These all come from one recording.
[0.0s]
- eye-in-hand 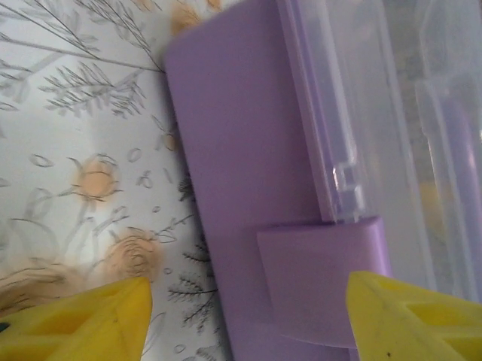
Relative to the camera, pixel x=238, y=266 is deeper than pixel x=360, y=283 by 62 mm.
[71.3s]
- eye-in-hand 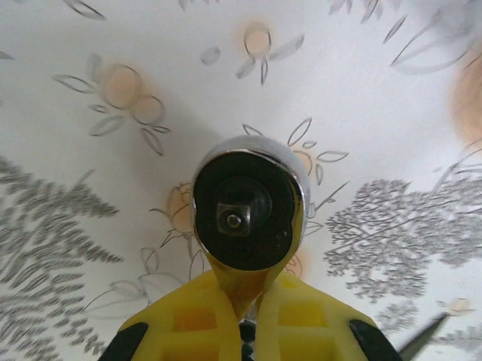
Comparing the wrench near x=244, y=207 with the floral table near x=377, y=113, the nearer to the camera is the wrench.
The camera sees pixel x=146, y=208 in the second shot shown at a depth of 101 mm.
